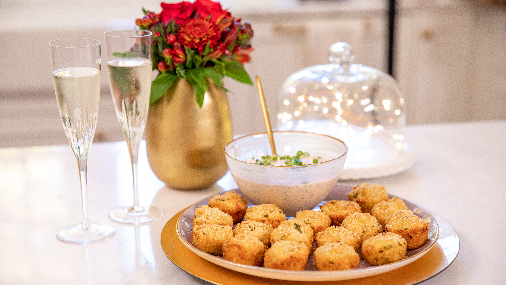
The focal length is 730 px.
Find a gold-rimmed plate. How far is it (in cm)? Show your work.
Position in the image: (309, 268)
Endpoints: (180, 240), (431, 248)
Span in pixels = √((431 - 180)² + (248 - 240)²) = 251 px
Actual span ≈ 26.2 cm
Depth = focal length × actual span / span in pixels = 730 × 26.2 / 251 = 76.2 cm
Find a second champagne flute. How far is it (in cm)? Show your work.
Position in the image: (131, 104)
Endpoints: (128, 31), (137, 222)
Span in pixels = √((137 - 128)² + (222 - 31)²) = 191 px
Actual span ≈ 23.5 cm
Depth = focal length × actual span / span in pixels = 730 × 23.5 / 191 = 89.8 cm
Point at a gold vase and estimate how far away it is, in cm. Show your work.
Position in the image: (188, 136)
Endpoints: (182, 188), (192, 85)
Span in pixels = √((192 - 182)² + (188 - 85)²) = 103 px
Actual span ≈ 14.1 cm
Depth = focal length × actual span / span in pixels = 730 × 14.1 / 103 = 99.9 cm
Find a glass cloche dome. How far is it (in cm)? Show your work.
Position in the image: (350, 112)
Endpoints: (298, 71), (413, 162)
Span in pixels = √((413 - 298)² + (162 - 71)²) = 147 px
Actual span ≈ 23.7 cm
Depth = focal length × actual span / span in pixels = 730 × 23.7 / 147 = 117.7 cm
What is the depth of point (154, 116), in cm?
100.1
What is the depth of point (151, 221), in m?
0.93
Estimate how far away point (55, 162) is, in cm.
114.7
